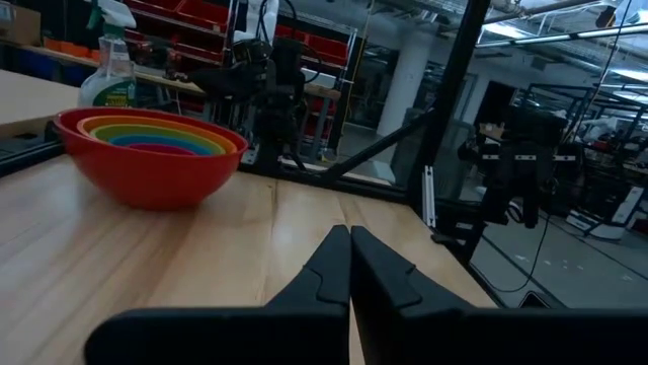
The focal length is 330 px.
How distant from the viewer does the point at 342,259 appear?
0.079 metres

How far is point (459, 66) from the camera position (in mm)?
737

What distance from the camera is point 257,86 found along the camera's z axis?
567 mm

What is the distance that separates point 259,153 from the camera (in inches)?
29.34

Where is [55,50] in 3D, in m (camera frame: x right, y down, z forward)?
(-2.157, -1.077, 2.580)

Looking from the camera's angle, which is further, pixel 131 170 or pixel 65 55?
pixel 65 55

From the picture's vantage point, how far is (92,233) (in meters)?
0.402

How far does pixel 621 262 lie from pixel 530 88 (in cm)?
270.1

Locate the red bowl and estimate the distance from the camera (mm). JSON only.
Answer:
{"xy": [152, 177], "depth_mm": 422}

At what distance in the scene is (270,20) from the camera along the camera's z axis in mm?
2520

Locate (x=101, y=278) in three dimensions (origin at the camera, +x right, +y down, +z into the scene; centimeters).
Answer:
(-23.3, 9.6, 33.7)

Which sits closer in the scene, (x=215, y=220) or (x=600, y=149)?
(x=215, y=220)

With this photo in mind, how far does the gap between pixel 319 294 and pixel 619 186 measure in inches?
198.01

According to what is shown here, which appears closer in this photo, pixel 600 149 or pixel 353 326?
pixel 353 326

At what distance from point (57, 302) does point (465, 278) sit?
53.3 centimetres

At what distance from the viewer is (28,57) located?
2.621m

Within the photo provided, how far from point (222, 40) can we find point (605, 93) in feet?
16.949

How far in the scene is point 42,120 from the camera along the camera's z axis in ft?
2.084
